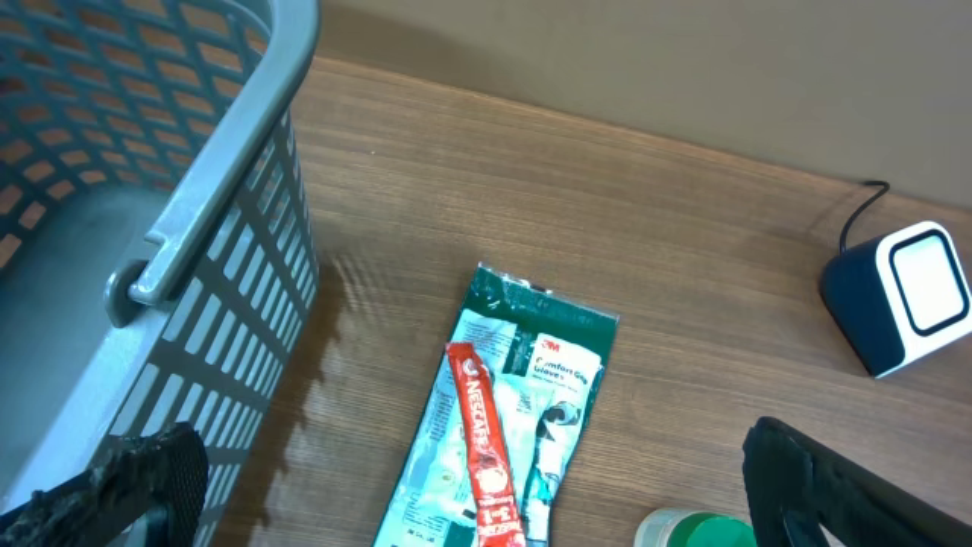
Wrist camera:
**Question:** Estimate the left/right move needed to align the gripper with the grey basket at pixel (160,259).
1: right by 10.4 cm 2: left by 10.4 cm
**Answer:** 2

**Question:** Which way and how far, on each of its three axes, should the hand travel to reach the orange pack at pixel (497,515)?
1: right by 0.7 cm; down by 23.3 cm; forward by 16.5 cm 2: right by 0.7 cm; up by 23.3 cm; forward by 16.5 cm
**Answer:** 1

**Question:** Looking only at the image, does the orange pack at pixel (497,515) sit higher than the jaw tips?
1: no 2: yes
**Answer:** 1

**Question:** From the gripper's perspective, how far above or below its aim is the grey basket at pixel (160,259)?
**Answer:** Up by 0.8 cm

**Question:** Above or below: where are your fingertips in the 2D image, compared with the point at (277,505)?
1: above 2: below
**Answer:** 1

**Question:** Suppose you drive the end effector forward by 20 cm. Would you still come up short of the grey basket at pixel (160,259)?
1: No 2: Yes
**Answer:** 1

